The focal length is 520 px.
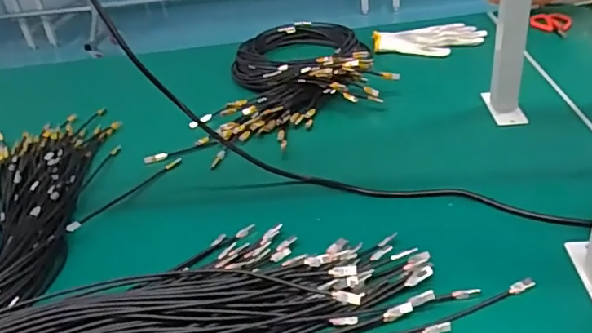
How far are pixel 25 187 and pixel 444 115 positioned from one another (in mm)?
586

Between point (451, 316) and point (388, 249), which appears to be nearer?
point (451, 316)

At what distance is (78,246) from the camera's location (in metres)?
0.59

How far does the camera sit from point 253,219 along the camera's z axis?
59.3cm

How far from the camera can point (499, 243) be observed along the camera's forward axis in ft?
1.69

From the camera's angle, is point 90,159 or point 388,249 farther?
point 90,159

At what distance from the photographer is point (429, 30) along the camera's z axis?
3.376ft

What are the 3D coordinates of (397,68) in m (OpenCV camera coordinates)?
(0.160, -0.154, 0.824)

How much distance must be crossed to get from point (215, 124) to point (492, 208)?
1.378ft

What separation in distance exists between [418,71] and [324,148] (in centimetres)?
21.6

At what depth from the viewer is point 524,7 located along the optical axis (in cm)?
65.5

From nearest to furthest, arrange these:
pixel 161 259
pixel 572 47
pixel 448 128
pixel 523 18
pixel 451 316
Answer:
1. pixel 451 316
2. pixel 161 259
3. pixel 523 18
4. pixel 448 128
5. pixel 572 47

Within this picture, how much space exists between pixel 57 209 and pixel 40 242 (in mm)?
72

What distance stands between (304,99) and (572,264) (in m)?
0.46

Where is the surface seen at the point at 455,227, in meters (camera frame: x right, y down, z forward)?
(0.166, 0.063, 0.544)

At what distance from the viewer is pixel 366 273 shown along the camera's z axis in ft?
1.60

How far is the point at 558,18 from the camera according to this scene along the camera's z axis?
100.0 centimetres

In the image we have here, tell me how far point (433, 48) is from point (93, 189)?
2.077ft

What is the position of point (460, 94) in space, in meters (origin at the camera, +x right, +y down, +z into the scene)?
(0.242, -0.106, 0.770)

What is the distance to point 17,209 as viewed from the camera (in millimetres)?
665

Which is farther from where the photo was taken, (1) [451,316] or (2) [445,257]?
(2) [445,257]

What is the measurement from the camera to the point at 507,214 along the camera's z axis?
0.56 m

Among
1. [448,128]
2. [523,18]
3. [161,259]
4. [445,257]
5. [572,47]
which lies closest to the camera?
[445,257]
